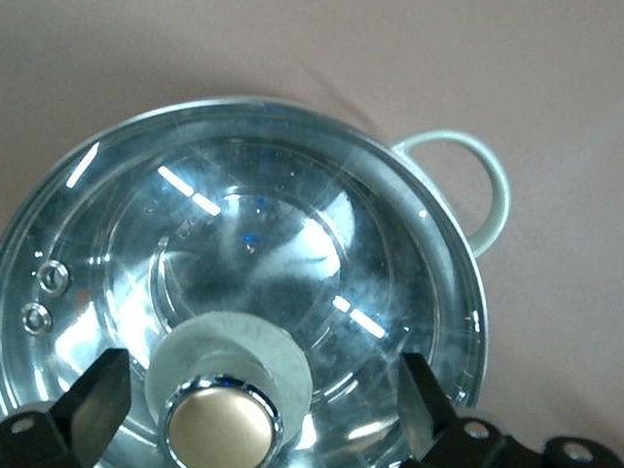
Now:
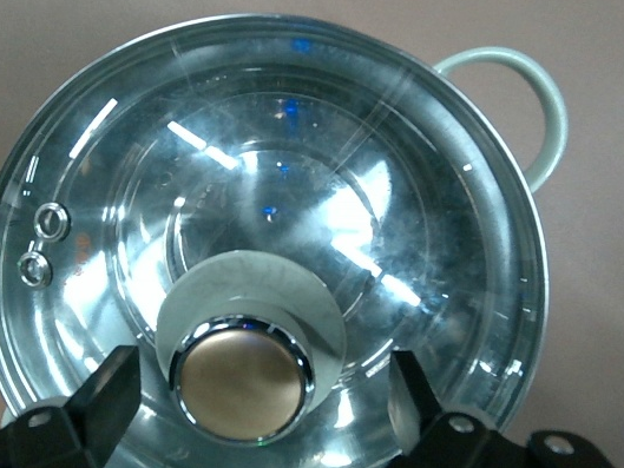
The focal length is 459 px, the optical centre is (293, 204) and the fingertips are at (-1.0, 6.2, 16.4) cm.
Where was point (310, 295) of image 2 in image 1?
[282, 350]
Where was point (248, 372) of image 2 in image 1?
[227, 423]
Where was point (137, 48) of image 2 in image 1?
[138, 124]
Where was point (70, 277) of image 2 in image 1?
[69, 325]
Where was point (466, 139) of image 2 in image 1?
[423, 211]
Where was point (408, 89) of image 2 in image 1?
[373, 165]
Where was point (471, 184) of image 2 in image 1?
[426, 246]
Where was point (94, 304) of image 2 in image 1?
[88, 346]
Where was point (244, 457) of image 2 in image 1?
out of view
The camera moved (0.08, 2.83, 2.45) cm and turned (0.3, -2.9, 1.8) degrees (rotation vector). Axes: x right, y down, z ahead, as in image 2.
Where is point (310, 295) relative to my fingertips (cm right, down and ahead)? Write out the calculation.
In image 1: (282, 350)
Lens distortion: small
Without the rotation = (282, 350) rotated by (-0.3, 2.9, -1.8) degrees = (310, 353)
Parallax in y = 353 - 295 = 58 px
Pixels from centre = 353 - 204 = 149 px
Depth = (focal length * move down - pixels from centre * move ahead) / parallax = (459 * 2.83 - 149 * 2.45) / 58 = (1298.97 - 365.05) / 58 = 933.92 / 58 = 16.1 cm
Right of the camera = (x - centre x) * depth / focal length = (310 - 293) * 16.1 / 459 = 0.6 cm
Down from the camera = (y - centre y) * depth / focal length = (295 - 204) * 16.1 / 459 = 3.2 cm
From the fingertips = (right, down, depth) - fingertips = (0.6, 3.2, 16.1) - (-1.0, 6.2, 16.4) = (1.6, -3.0, -0.3) cm
Between the fingers? no
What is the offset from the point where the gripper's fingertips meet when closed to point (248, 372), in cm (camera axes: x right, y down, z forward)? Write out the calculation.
In image 1: (227, 423)
Lens distortion: small
Without the rotation = (227, 423) rotated by (-0.3, 2.9, -1.8) degrees = (257, 426)
Parallax in y = 426 - 372 = 54 px
Pixels from centre = 426 - 204 = 222 px
Depth = (focal length * move down - pixels from centre * move ahead) / parallax = (459 * 2.83 - 222 * 2.45) / 54 = (1298.97 - 543.9) / 54 = 755.07 / 54 = 14.0 cm
Right of the camera = (x - centre x) * depth / focal length = (248 - 293) * 14.0 / 459 = -1.4 cm
Down from the camera = (y - centre y) * depth / focal length = (372 - 204) * 14.0 / 459 = 5.1 cm
From the fingertips = (right, down, depth) - fingertips = (-1.4, 5.1, 14.0) - (-1.0, 6.2, 16.4) = (-0.4, -1.1, -2.4) cm
Between the fingers? maybe
